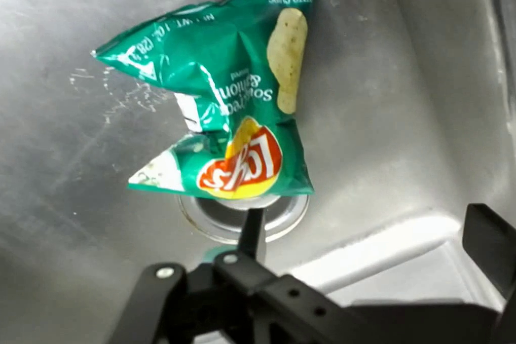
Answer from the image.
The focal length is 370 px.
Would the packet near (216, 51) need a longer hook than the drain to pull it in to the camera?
no
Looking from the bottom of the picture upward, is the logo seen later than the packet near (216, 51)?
no
